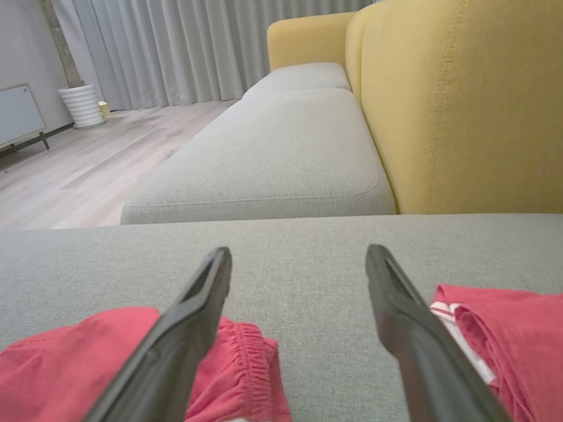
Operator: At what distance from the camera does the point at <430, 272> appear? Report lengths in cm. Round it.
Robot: 32
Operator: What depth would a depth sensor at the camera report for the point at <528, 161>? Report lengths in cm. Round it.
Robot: 47
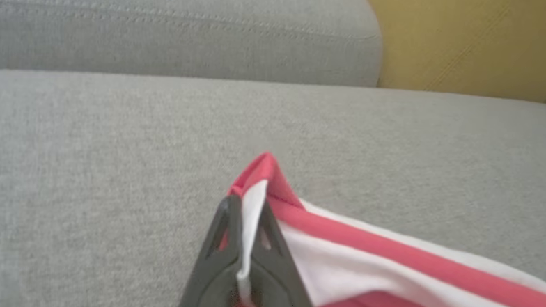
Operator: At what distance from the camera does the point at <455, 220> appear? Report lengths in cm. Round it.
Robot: 18
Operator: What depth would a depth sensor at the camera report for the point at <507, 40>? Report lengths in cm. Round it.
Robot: 42
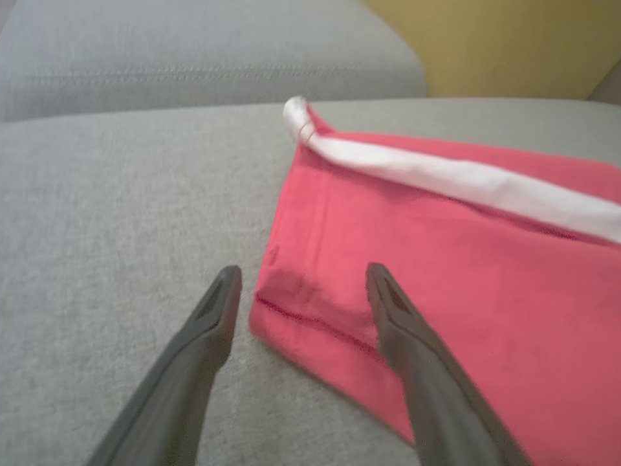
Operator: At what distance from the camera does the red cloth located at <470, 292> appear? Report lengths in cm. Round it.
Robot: 12
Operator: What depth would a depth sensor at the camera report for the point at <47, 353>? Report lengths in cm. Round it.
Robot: 10
